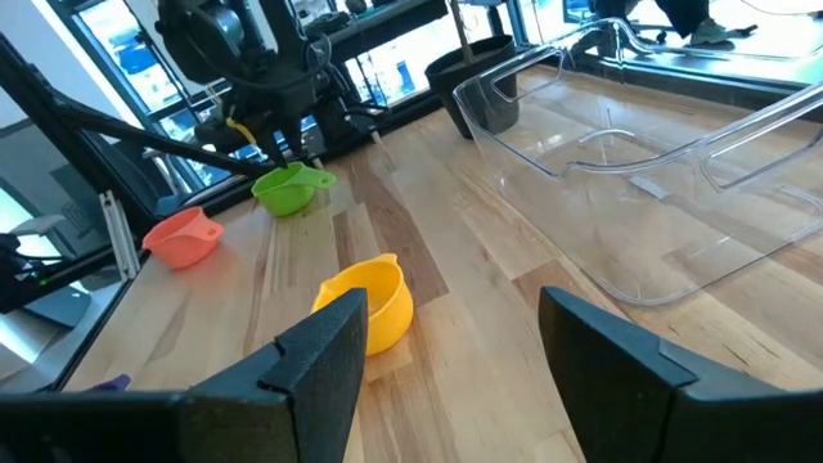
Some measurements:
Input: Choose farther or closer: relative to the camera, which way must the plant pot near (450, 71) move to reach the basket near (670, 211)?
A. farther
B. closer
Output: B
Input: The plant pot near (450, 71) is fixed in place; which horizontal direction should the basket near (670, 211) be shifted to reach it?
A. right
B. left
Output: B
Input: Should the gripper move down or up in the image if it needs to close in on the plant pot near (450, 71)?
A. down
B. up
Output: B
